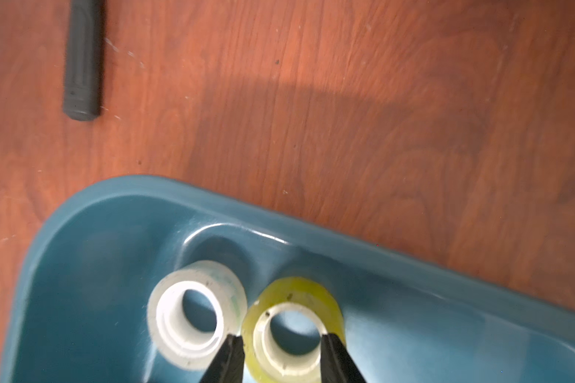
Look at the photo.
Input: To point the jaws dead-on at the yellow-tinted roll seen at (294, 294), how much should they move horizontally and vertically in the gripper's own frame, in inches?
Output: 0.1in to the right, then 0.3in up.
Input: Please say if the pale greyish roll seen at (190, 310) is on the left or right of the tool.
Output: Left.
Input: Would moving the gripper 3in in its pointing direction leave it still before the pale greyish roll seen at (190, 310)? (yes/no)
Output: No.
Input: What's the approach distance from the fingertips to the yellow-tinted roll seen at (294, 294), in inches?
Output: Approx. 0.8in.
